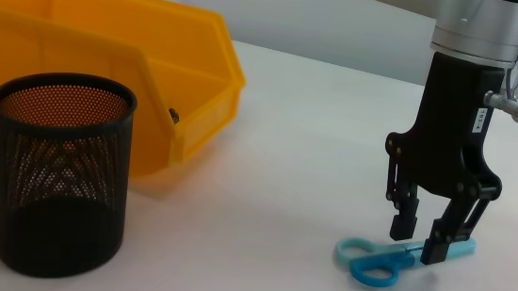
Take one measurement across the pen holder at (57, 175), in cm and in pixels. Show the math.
Actual span ≈ 13.0 cm
Edge pixels: (68, 72), (68, 276)
Span in the image = 276 − 72 = 204 px
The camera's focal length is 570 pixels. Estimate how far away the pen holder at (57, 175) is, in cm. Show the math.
Distance = focal length × actual span ÷ span in the image = 570 × 13.0 ÷ 204 = 36.3 cm
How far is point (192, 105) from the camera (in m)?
0.55
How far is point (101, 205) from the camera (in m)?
0.36
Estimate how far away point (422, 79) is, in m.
0.87
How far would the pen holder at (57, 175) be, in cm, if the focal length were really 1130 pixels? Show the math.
Distance = focal length × actual span ÷ span in the image = 1130 × 13.0 ÷ 204 = 72.0 cm
